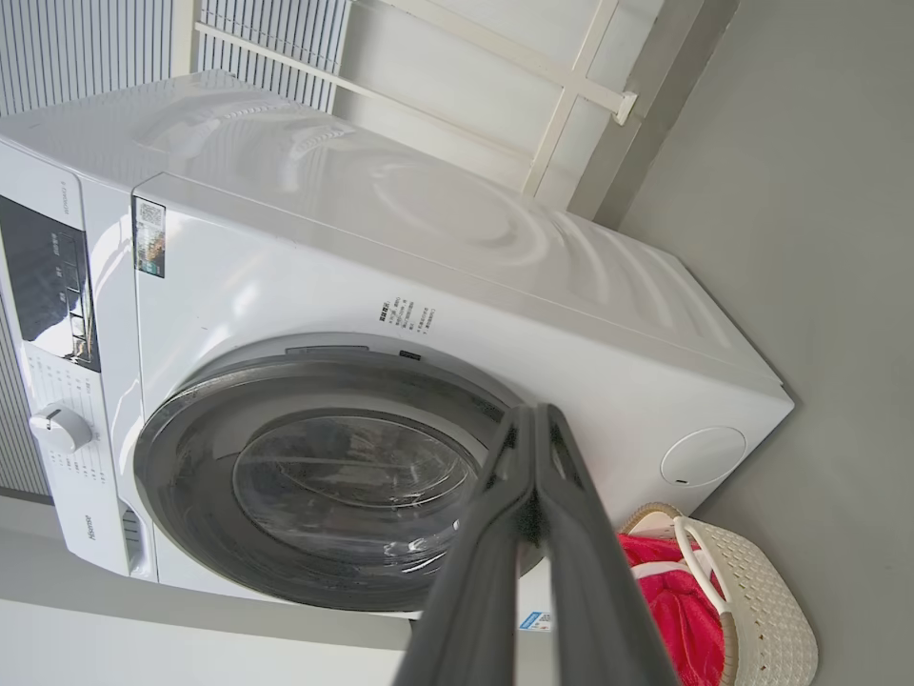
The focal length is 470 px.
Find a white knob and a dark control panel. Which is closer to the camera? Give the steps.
White knob: at (61, 430), depth ≈ 47.8 cm
Dark control panel: at (44, 275), depth ≈ 40.4 cm
Compare the depths: 40.4 < 47.8
Closer to the camera: dark control panel
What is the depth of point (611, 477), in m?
0.575
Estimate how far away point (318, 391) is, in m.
0.429
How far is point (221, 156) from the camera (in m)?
0.466
